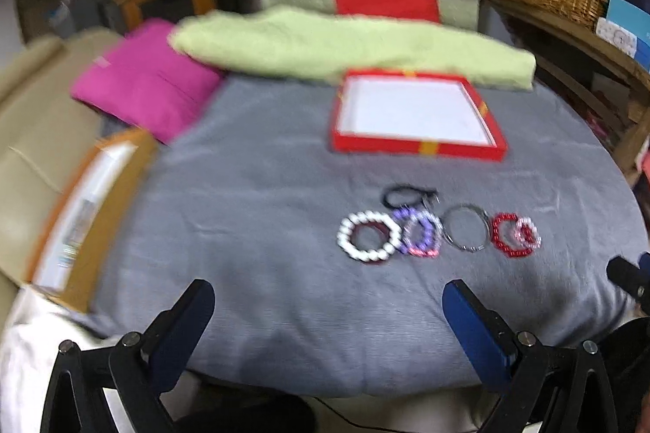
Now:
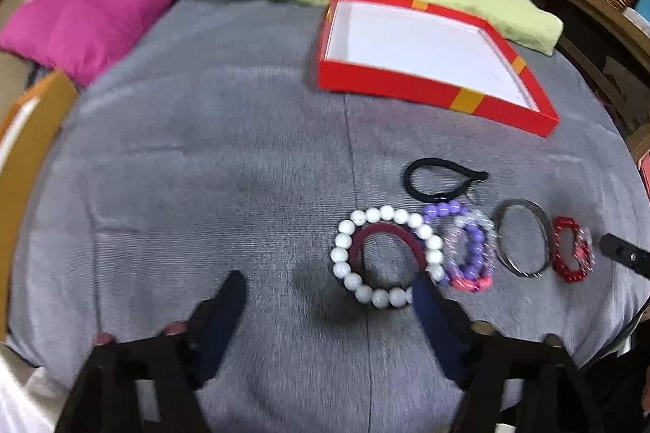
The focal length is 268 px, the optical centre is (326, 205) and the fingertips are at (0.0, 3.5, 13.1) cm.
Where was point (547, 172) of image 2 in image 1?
[495, 185]
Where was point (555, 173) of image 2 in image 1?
[503, 185]
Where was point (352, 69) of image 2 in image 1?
[354, 138]
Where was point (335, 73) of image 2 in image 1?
[343, 140]
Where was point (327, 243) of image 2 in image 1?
[336, 231]
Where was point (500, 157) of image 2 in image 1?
[453, 179]
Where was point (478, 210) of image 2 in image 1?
[428, 212]
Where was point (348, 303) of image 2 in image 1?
[347, 260]
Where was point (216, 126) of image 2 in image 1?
[273, 174]
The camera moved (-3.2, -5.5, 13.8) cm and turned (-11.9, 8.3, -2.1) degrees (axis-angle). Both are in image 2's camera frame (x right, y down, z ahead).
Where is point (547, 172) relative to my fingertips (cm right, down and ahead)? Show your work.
Same point in image 1: (495, 185)
Lens distortion: too large to triangulate
Estimated depth ≈ 20.1 cm
Right of the camera ≈ 22.3 cm
Down from the camera ≈ -3.3 cm
From the fingertips = (right, down, depth) - fingertips = (22.3, -3.3, 20.1) - (0.0, 3.5, 13.1) = (22.3, -6.8, 7.0) cm
Is that point where the fingertips would close? no
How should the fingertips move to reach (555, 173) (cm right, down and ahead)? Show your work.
Same point in image 1: (503, 185)
Lens distortion: too large to triangulate
Estimated depth ≈ 20.1 cm
Right of the camera ≈ 23.7 cm
Down from the camera ≈ -3.2 cm
From the fingertips = (right, down, depth) - fingertips = (23.7, -3.2, 20.1) - (0.0, 3.5, 13.1) = (23.7, -6.7, 7.0) cm
Is that point where the fingertips would close? no
